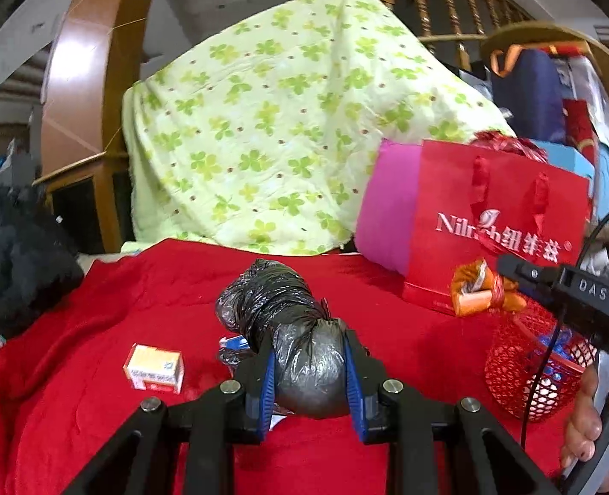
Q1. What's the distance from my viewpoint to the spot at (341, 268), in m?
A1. 0.717 m

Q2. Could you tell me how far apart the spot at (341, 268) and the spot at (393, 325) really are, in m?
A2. 0.296 m

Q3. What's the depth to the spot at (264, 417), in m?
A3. 0.067 m

